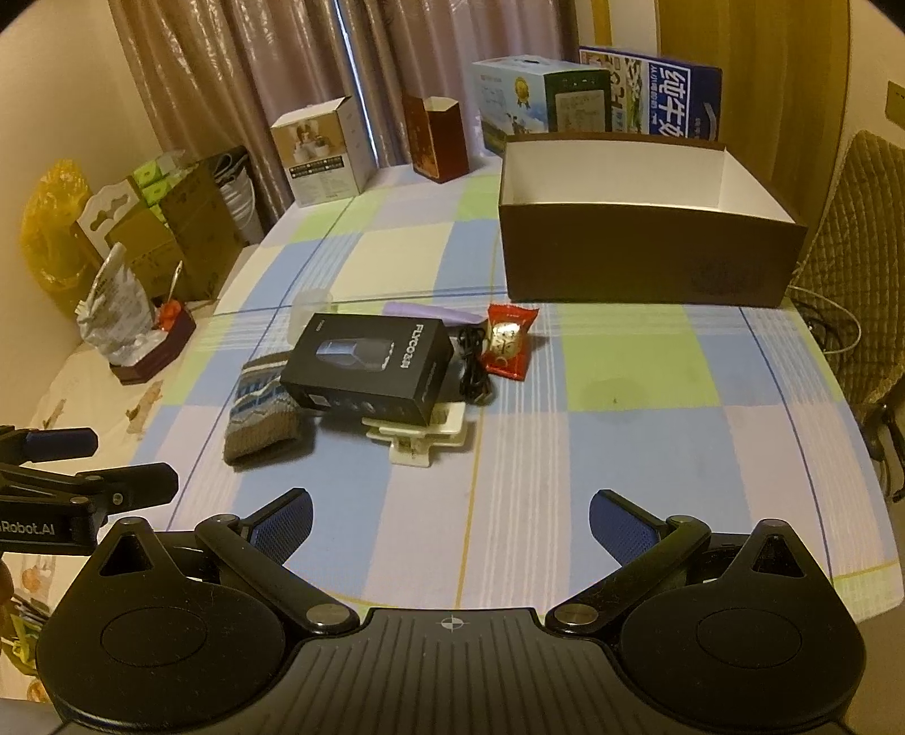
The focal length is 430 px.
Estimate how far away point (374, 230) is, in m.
0.632
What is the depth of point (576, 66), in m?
0.512
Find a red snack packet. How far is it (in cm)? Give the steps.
Location: (509, 338)
Edges: (487, 337), (528, 345)
Apparent size = √((528 − 487)² + (345 − 337)²) = 42 px
Real size ≈ 4.0 cm
Depth = focal length × real size ÷ apparent size = 430 × 4.0 ÷ 42 = 41.0 cm
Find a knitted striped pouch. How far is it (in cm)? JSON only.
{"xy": [261, 412], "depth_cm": 36.8}
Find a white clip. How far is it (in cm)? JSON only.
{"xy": [418, 435], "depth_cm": 33.3}
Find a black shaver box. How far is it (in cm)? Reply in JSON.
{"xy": [371, 364], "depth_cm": 32.8}
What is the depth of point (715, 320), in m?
0.399
